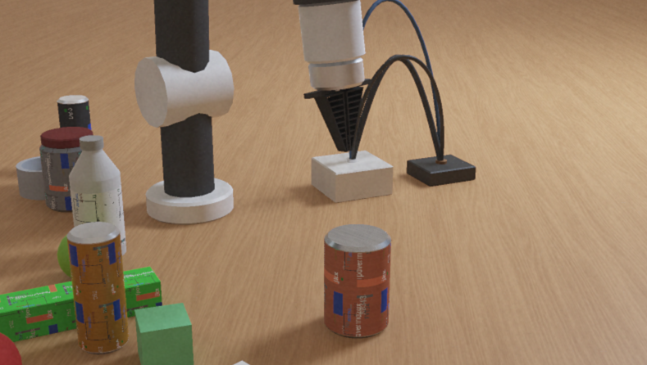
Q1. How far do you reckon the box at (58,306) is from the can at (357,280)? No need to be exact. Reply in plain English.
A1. That's roughly 332 millimetres.

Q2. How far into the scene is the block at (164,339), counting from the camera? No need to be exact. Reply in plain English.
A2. 804 millimetres or so.

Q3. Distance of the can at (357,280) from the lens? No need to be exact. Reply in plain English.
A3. Estimated at 857 millimetres.

